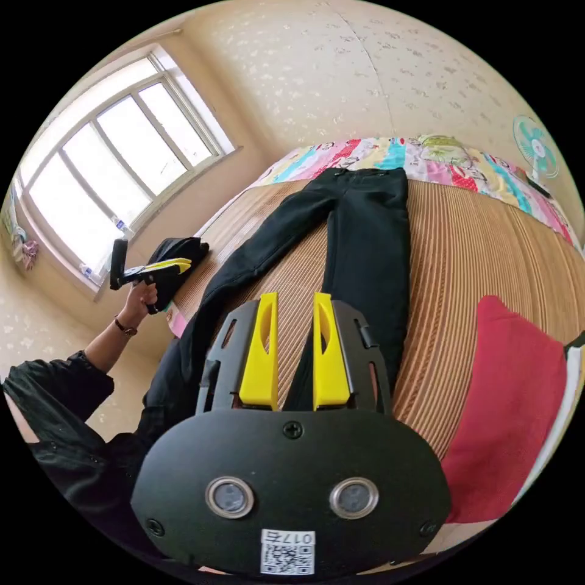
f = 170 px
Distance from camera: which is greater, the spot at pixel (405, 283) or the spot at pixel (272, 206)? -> the spot at pixel (272, 206)
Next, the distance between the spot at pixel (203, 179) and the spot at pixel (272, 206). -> ~39.5 inches
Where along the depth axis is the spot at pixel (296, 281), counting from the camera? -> ~15.5 inches
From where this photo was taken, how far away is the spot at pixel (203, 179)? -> ~44.0 inches
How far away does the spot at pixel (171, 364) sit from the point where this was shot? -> ~16.9 inches
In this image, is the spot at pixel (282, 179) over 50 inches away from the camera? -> no
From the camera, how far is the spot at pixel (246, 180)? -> ~53.7 inches
